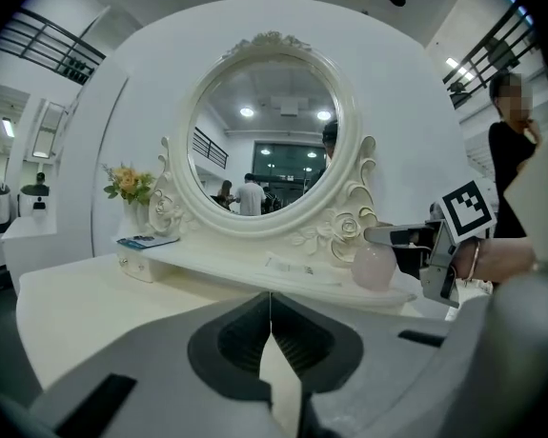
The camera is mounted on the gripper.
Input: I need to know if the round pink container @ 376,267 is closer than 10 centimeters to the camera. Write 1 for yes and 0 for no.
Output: 0
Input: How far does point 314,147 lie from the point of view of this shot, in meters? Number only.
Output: 4.218
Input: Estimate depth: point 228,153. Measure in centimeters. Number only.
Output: 454.5
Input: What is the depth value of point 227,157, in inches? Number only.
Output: 179.3
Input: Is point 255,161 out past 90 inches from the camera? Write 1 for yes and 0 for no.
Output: 1
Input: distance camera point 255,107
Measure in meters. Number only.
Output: 3.986
